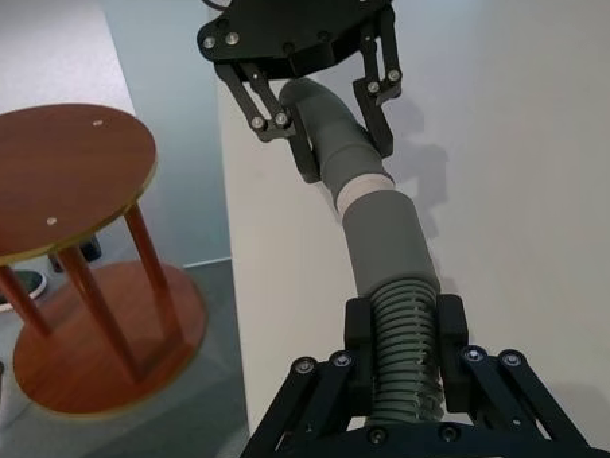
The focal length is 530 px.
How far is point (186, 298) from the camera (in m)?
1.189
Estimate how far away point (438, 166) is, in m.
0.414
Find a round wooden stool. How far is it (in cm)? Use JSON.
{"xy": [45, 177], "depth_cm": 83.6}
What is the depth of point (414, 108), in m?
0.476
